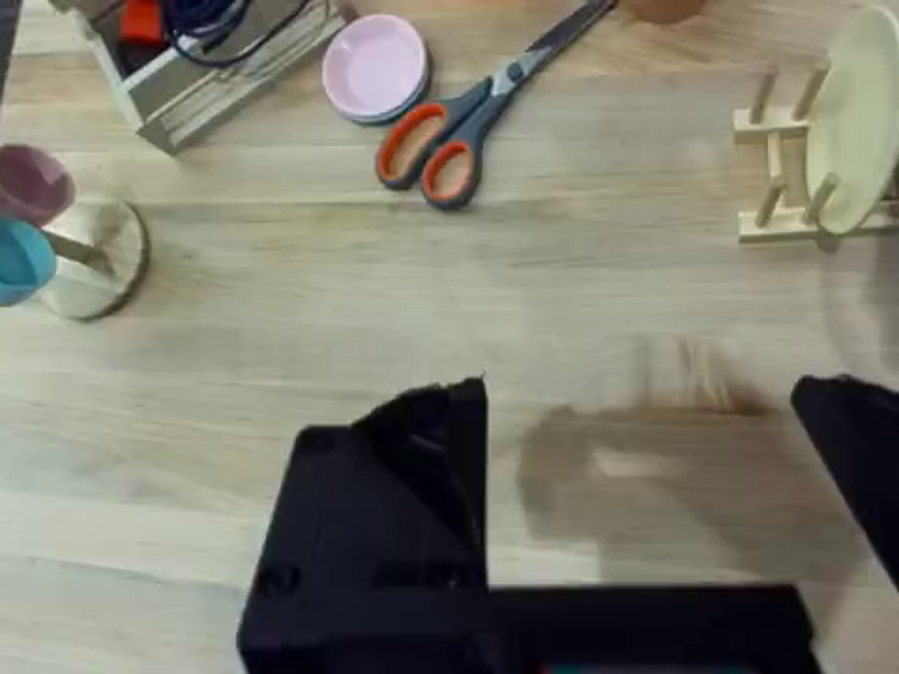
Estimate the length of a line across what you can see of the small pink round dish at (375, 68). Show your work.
Actual span ~ 8.2 cm
Opposite edges: (329, 102), (422, 35)
Span in the image = sqrt((422 - 329)**2 + (102 - 35)**2) = 115 px
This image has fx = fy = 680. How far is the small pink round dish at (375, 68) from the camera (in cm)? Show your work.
Depth = focal length * actual span / span in the image = 680 * 8.2 / 115 = 48.5 cm
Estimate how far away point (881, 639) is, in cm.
37.3
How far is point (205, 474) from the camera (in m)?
0.48
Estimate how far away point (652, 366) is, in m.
0.43
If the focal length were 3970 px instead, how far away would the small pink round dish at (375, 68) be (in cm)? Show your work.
Depth = focal length * actual span / span in the image = 3970 * 8.2 / 115 = 283.1 cm
